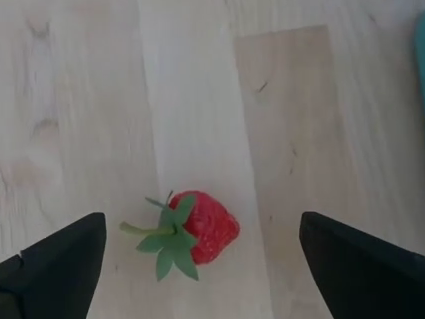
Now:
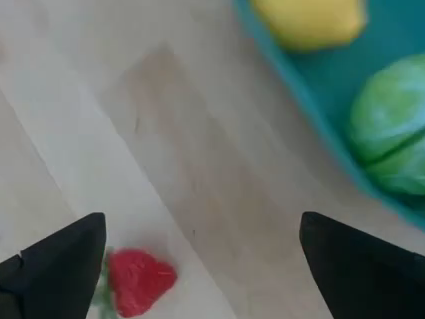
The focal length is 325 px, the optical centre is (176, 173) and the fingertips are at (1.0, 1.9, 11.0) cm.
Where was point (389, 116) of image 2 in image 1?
out of view
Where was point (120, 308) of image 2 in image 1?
[193, 251]
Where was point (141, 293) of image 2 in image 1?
[212, 241]
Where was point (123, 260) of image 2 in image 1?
[205, 204]
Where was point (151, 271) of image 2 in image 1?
[225, 226]
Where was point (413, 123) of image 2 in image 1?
out of view
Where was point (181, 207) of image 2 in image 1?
[268, 188]
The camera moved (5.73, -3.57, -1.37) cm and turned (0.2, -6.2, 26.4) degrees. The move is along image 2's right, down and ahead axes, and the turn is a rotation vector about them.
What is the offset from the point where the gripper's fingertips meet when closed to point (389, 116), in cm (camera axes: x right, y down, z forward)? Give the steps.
Same point in image 1: out of view, so can't triangulate
Estimated depth: about 11.8 cm
Right of the camera = (x - centre x) * depth / focal length = (389 - 176) * 11.8 / 325 = 7.7 cm
Down from the camera = (y - centre y) * depth / focal length = (116 - 173) * 11.8 / 325 = -2.1 cm
Offset = (right, down, depth) - fingertips = (7.7, -2.1, 11.8) - (1.0, 1.9, 11.0) = (6.7, -4.0, 0.8) cm
Between the fingers? no
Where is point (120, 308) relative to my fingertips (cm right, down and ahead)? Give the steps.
Same point in image 1: (193, 251)
Lens distortion: small
Corrected for the turn = (193, 251) rotated by (-0.2, 6.2, -26.4) degrees = (261, 229)
Shift in x = 261 - 120 = 141 px
Pixels from centre = 261 - 176 = 85 px
Depth = (focal length * move right - pixels from centre * move ahead) / shift = (325 * 5.73 - 85 * (-1.37)) / 141 = (1862.25 - (-116.45)) / 141 = 1978.7 / 141 = 14.0 cm
Right of the camera = (x - centre x) * depth / focal length = (120 - 176) * 14.0 / 325 = -2.4 cm
Down from the camera = (y - centre y) * depth / focal length = (308 - 173) * 14.0 / 325 = 5.8 cm
Offset = (right, down, depth) - fingertips = (-2.4, 5.8, 14.0) - (1.0, 1.9, 11.0) = (-3.4, 3.9, 3.0) cm
Between the fingers? no
